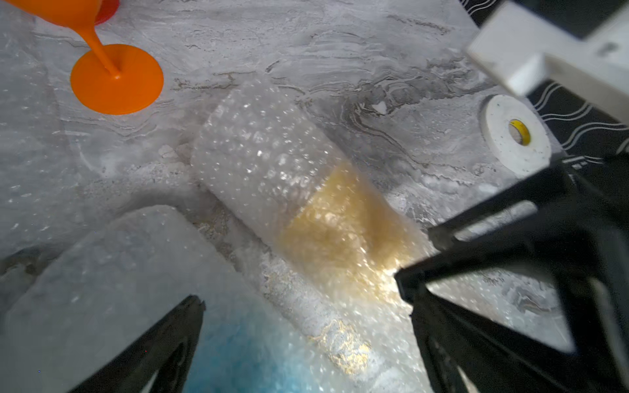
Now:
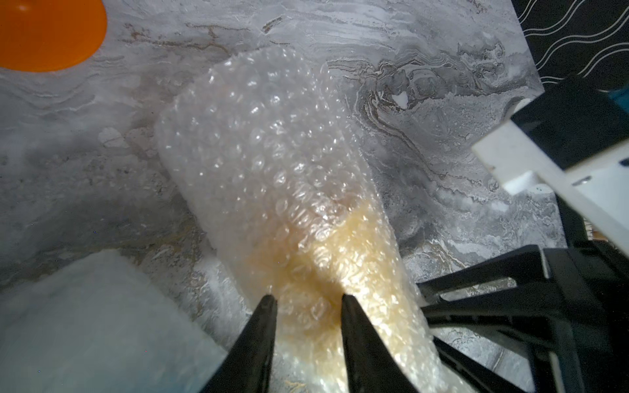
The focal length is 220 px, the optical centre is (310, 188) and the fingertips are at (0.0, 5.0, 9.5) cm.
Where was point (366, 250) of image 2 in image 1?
[348, 203]
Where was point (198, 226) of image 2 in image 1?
[225, 209]
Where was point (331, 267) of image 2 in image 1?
[323, 220]
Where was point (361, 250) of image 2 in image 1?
[344, 204]
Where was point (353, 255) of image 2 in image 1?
[338, 209]
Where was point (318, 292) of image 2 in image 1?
[320, 239]
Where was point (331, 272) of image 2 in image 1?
[325, 223]
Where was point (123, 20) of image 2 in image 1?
[173, 76]
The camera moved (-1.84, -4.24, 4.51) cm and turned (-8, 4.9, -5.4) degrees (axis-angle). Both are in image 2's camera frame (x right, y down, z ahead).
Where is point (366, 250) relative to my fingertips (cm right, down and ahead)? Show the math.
Match in image 1: (348, 203)
Lens distortion: small
Corrected for the turn = (348, 203) rotated by (8, -4.9, 5.4) degrees = (329, 175)
Shift in y = 175 − 250 = -75 px
Pixels from centre = 175 − 188 = -13 px
Depth = (focal length × move down − pixels from centre × move ahead) ÷ shift = (220 × (-4.24) − (-13) × 4.51) ÷ (-75) = (-932.8 − (-58.63)) ÷ (-75) = -874.17 ÷ (-75) = 11.7 cm
Right of the camera ≈ 3.0 cm
Down from the camera ≈ 3.1 cm
Offset = (right, down, depth) − fingertips = (3.0, 3.1, 11.7) − (0.0, 5.0, 9.5) = (3.0, -1.9, 2.2) cm
If I closed now, would that point be between the fingertips? no
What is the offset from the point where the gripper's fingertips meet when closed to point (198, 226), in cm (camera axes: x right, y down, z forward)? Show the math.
Match in image 1: (225, 209)
Lens distortion: small
Corrected for the turn = (225, 209) rotated by (8, -4.9, 5.4) degrees = (202, 169)
Shift in y = 169 − 226 = -57 px
Pixels from centre = 169 − 188 = -19 px
Depth = (focal length × move down − pixels from centre × move ahead) ÷ shift = (220 × (-4.24) − (-19) × 4.51) ÷ (-57) = (-932.8 − (-85.69)) ÷ (-57) = -847.11 ÷ (-57) = 14.9 cm
Right of the camera = (x − centre x) × depth ÷ focal length = (198 − 310) × 14.9 ÷ 220 = -7.6 cm
Down from the camera = (y − centre y) × depth ÷ focal length = (226 − 188) × 14.9 ÷ 220 = 2.6 cm
Offset = (right, down, depth) − fingertips = (-7.6, 2.6, 14.9) − (0.0, 5.0, 9.5) = (-7.6, -2.4, 5.4) cm
If I closed now, would that point be between the fingertips? no
